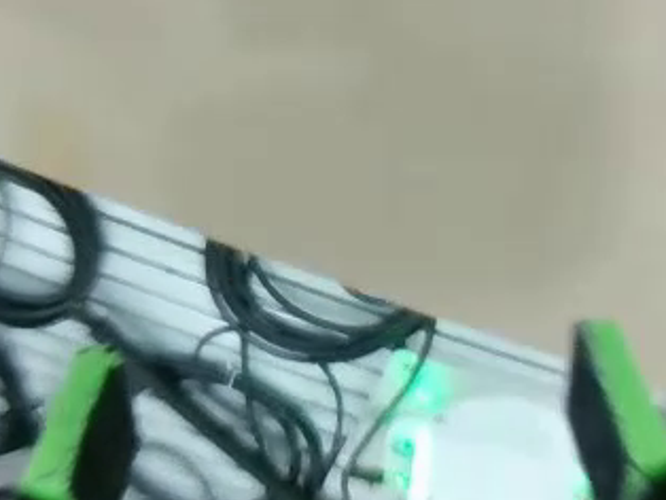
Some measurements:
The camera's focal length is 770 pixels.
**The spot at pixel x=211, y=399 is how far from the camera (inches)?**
That's 26.2in.

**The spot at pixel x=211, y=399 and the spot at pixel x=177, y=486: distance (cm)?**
That's roughly 14.9cm.

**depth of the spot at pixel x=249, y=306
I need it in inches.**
Approximately 23.8in.

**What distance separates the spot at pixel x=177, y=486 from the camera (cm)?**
Roughly 75.2cm from the viewpoint.

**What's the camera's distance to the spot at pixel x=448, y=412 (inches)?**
24.4in or so.

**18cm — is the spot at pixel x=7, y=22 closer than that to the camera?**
No

